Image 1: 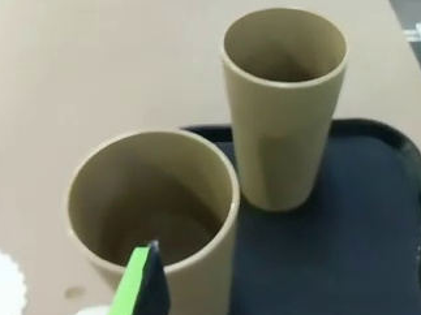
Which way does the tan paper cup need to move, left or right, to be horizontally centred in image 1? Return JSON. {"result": "left"}
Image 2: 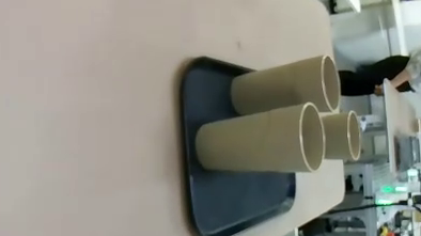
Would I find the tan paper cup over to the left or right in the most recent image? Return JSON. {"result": "right"}
